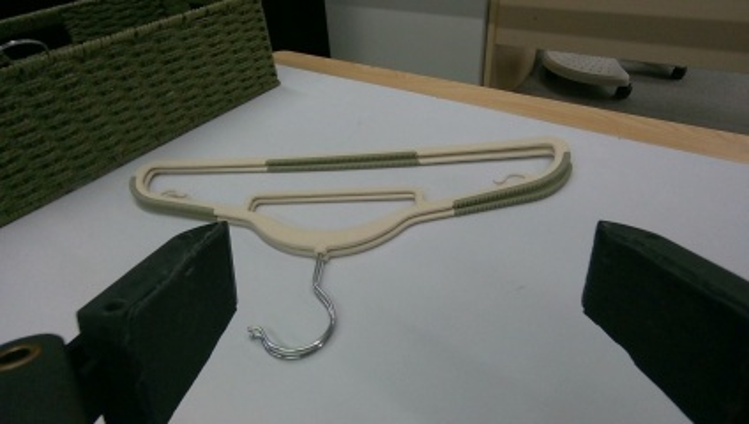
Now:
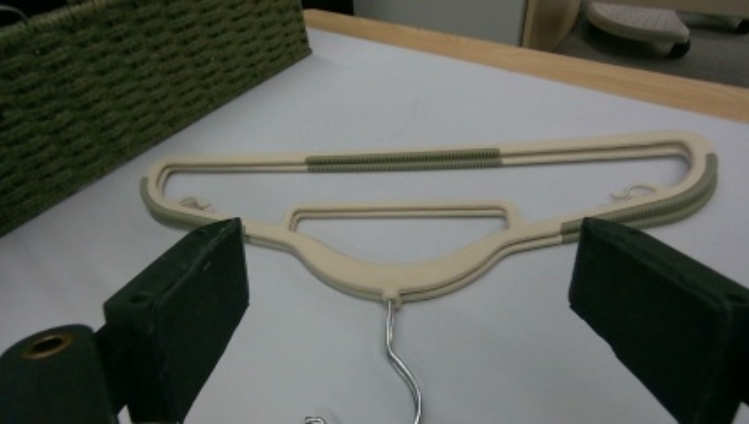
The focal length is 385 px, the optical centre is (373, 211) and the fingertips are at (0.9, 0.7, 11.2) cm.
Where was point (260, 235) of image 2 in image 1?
[225, 215]
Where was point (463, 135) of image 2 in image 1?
[393, 143]
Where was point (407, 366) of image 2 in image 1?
[328, 297]
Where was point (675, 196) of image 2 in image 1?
[536, 181]
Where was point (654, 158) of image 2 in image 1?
[532, 157]
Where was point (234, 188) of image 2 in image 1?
[207, 183]
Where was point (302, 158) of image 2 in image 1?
[264, 161]
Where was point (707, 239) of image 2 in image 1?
[557, 210]
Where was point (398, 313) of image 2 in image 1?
[326, 264]
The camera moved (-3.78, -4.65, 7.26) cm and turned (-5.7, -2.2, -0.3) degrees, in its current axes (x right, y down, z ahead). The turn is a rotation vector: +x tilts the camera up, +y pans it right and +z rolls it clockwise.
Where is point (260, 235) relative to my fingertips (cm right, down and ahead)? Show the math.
Same point in image 1: (225, 215)
Lens distortion: small
Corrected for the turn = (225, 215) rotated by (5.7, 2.2, 0.3) degrees = (241, 176)
Shift in y = 176 - 235 = -59 px
Pixels from centre = 176 - 211 = -35 px
Depth = (focal length * move down - pixels from centre * move ahead) / shift = (385 * (-4.65) - (-35) * 7.26) / (-59) = (-1790.25 - (-254.1)) / (-59) = -1536.15 / (-59) = 26.0 cm
Right of the camera = (x - centre x) * depth / focal length = (260 - 373) * 26.0 / 385 = -7.6 cm
Down from the camera = (y - centre y) * depth / focal length = (235 - 211) * 26.0 / 385 = 1.6 cm
Offset = (right, down, depth) - fingertips = (-7.6, 1.6, 26.0) - (0.9, 0.7, 11.2) = (-8.5, 0.9, 14.8) cm
Would closing now pinch that exact spot? no
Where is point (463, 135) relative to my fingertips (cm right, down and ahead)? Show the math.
Same point in image 1: (393, 143)
Lens distortion: small
Corrected for the turn = (393, 143) rotated by (5.7, 2.2, 0.3) degrees = (409, 103)
Shift in x = 409 - 463 = -54 px
Pixels from centre = 409 - 373 = 36 px
Depth = (focal length * move right - pixels from centre * move ahead) / shift = (385 * (-3.78) - 36 * 7.26) / (-54) = (-1455.3 - 261.36) / (-54) = -1716.66 / (-54) = 31.8 cm
Right of the camera = (x - centre x) * depth / focal length = (463 - 373) * 31.8 / 385 = 7.4 cm
Down from the camera = (y - centre y) * depth / focal length = (135 - 211) * 31.8 / 385 = -6.3 cm
Offset = (right, down, depth) - fingertips = (7.4, -6.3, 31.8) - (0.9, 0.7, 11.2) = (6.5, -7.0, 20.6) cm
Would closing now pinch that exact spot? no
